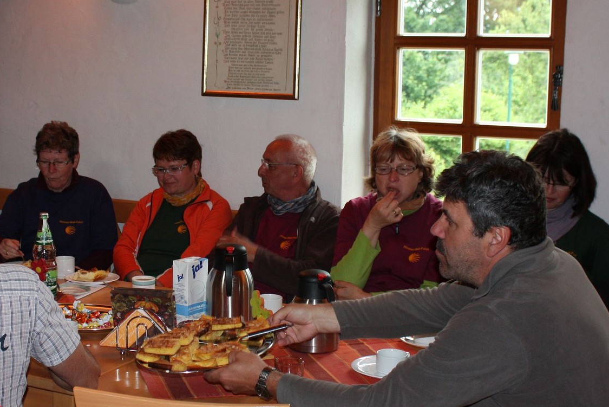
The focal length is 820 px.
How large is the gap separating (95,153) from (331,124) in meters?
1.38

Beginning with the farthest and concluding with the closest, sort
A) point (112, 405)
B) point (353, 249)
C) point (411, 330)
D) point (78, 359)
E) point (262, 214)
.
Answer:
point (262, 214) > point (353, 249) > point (411, 330) > point (78, 359) > point (112, 405)

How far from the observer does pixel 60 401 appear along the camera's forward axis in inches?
82.0

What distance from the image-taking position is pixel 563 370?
174cm

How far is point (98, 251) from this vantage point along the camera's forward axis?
12.5ft

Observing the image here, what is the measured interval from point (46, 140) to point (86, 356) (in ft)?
6.55

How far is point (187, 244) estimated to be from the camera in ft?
12.1

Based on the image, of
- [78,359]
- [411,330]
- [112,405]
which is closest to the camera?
[112,405]

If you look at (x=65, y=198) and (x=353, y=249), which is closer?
(x=353, y=249)

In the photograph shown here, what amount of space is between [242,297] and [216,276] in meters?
0.10

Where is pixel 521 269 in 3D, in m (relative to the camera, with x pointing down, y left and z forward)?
(0.14, -0.46, 1.80)

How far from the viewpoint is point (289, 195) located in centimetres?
347

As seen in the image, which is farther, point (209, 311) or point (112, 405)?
point (209, 311)

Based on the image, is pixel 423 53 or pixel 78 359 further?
pixel 423 53

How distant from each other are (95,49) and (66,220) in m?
1.04

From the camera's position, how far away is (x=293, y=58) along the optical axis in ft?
12.8

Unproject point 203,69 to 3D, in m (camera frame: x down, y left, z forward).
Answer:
(-0.67, 0.50, 4.09)

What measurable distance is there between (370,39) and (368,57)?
85mm

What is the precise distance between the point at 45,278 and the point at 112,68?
1.93 m

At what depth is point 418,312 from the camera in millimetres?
2276

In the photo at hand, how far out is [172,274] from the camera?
253 cm

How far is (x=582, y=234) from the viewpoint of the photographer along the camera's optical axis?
317cm

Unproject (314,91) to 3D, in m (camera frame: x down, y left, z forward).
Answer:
(-0.53, -0.04, 3.88)
